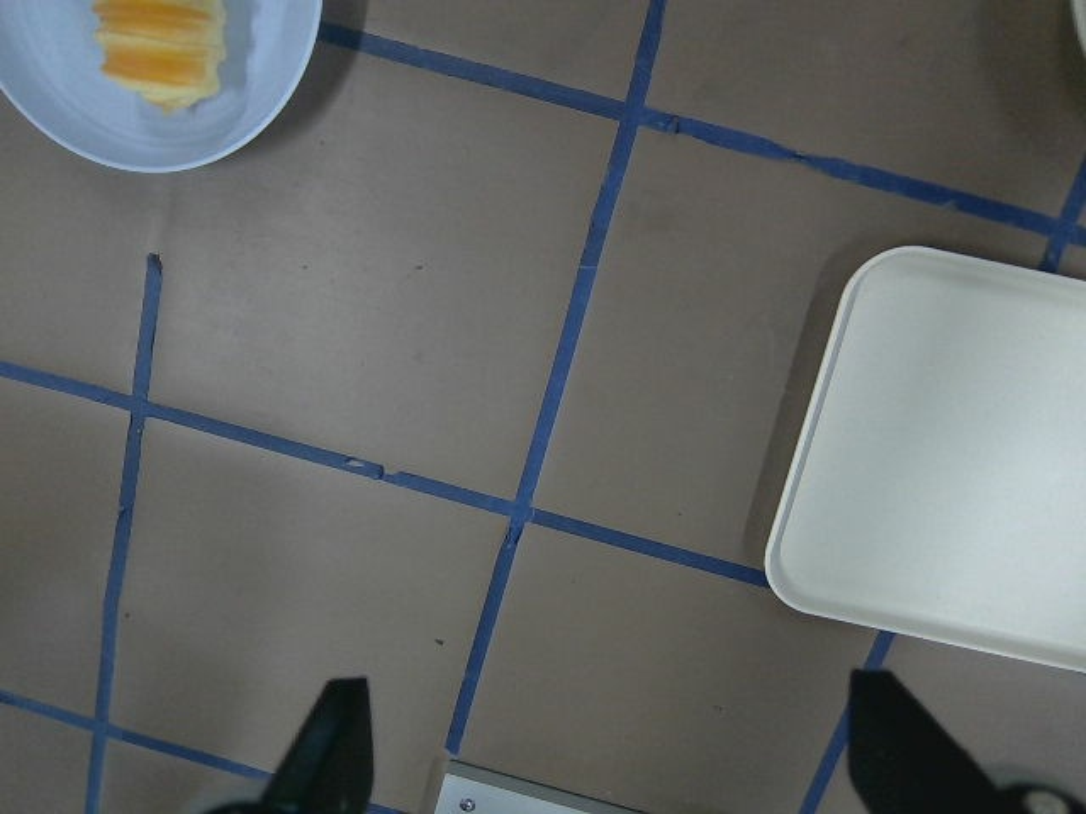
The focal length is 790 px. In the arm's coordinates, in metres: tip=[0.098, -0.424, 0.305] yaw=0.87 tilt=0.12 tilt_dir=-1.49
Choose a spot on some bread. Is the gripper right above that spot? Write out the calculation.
Bread: pixel (163, 46)
Going straight down, the gripper lands at: (611, 403)
Gap right in the picture ≈ -0.220 m
Gap up in the picture ≈ 0.194 m
Picture right, in the arm's axes = (cos(yaw), sin(yaw)) = (cos(0.87), sin(0.87)) = (0.645, 0.764)
Picture up, in the arm's axes = (-sin(yaw), cos(yaw)) = (-0.764, 0.645)
Move = gap right × picture right + gap up × picture up = -0.220 × (0.645, 0.764) + 0.194 × (-0.764, 0.645) = (-0.290, -0.043) m
New position = tip + move = (0.098, -0.424) + (-0.290, -0.043) = (-0.192, -0.467) m
Length of the move = √((-0.290)² + (-0.043)²) = 0.293 m
Lined up (within 0.02 m)? 0.293 ≥ 0.02, so no
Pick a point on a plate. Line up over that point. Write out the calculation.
Plate: pixel (929, 521)
Going straight down, the gripper lands at: (611, 403)
Gap right in the picture ≈ 0.183 m
Gap up in the picture ≈ -0.073 m
Picture right, in the arm's axes = (cos(yaw), sin(yaw)) = (cos(0.87), sin(0.87)) = (0.645, 0.764)
Picture up, in the arm's axes = (-sin(yaw), cos(yaw)) = (-0.764, 0.645)
Move = gap right × picture right + gap up × picture up = 0.183 × (0.645, 0.764) + (-0.073) × (-0.764, 0.645) = (0.174, 0.093) m
New position = tip + move = (0.098, -0.424) + (0.174, 0.093) = (0.272, -0.331) m
Length of the move = √(0.174² + 0.093²) = 0.197 m
Lined up before moving (within 0.02 m)? 0.197 ≥ 0.02, so no
